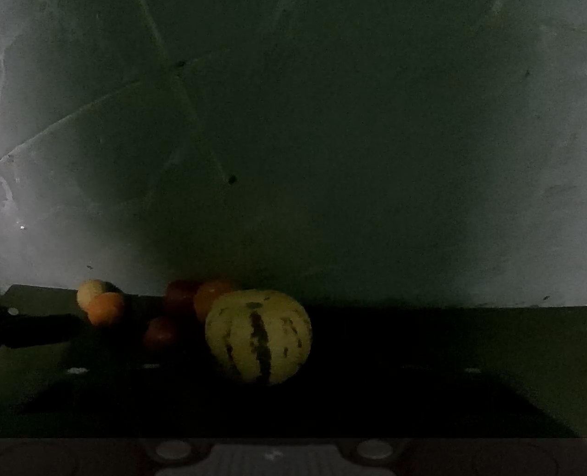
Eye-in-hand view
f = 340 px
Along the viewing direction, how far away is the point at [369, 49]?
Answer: About 3.6 in
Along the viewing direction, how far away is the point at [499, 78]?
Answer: About 3.3 in
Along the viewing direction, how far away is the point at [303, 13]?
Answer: About 3.4 in
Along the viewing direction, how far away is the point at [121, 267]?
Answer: About 8.5 in
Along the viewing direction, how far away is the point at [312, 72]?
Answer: About 4.0 in
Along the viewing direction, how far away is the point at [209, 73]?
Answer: About 4.2 in
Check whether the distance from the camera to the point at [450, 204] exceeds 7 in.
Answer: No
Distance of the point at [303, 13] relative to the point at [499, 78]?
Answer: About 2.4 in
